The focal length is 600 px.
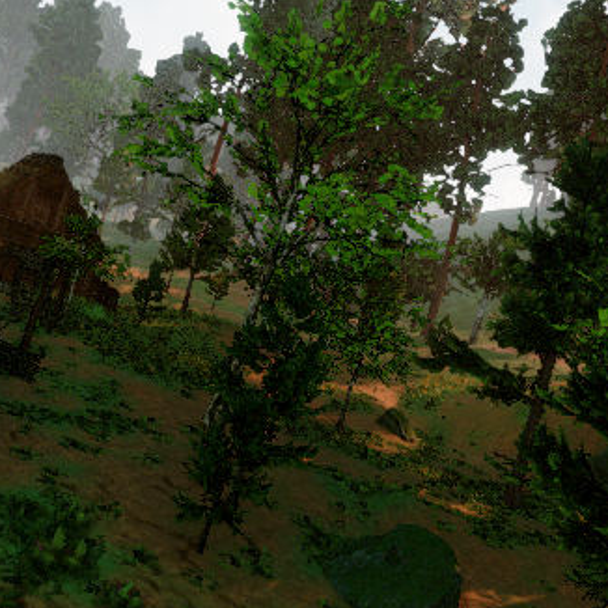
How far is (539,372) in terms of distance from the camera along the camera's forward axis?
24449 millimetres

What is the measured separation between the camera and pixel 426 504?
740 inches

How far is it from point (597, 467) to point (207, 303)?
33.2 metres

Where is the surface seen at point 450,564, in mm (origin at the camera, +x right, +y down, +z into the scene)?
(3091, 5719, 14265)

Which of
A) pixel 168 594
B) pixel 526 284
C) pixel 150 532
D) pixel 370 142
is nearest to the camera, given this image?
pixel 168 594

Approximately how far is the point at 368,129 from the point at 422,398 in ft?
87.8

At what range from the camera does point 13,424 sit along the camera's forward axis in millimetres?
15733

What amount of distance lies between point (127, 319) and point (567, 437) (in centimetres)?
2191

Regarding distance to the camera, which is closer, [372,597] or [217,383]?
[372,597]

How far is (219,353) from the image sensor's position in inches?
1243

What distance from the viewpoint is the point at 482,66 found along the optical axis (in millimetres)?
53171

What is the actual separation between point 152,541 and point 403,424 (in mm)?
17864

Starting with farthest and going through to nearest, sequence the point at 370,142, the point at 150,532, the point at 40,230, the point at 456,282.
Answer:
the point at 456,282 > the point at 370,142 > the point at 40,230 > the point at 150,532

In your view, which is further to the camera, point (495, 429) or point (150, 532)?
point (495, 429)

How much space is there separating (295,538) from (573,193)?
17.2m

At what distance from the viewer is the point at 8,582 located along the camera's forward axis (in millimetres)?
9523

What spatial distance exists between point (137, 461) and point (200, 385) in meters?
8.84

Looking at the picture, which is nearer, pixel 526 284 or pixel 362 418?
pixel 526 284

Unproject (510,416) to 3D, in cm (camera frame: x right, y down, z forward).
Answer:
(987, 547, 3185)

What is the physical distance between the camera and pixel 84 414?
18.3 metres

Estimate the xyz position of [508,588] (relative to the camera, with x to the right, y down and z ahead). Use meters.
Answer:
(4.97, 7.12, 16.52)

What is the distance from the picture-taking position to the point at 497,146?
168ft

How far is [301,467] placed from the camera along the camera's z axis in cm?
1558
